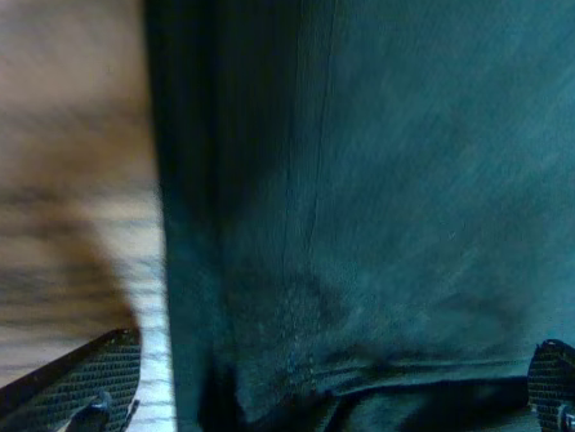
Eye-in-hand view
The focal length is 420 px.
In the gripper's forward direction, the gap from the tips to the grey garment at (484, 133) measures 2.3 centimeters.
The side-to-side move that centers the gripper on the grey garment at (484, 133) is 3.5 centimeters to the right.
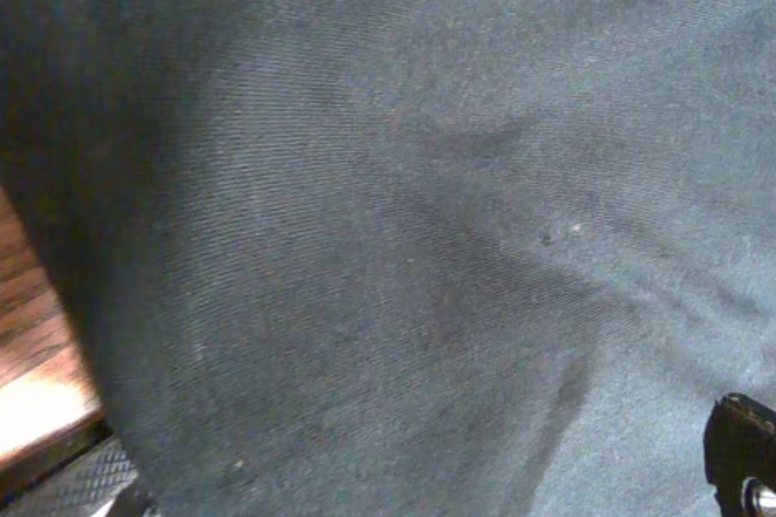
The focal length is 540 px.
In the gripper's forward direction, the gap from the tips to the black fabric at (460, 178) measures 4.2 centimeters.
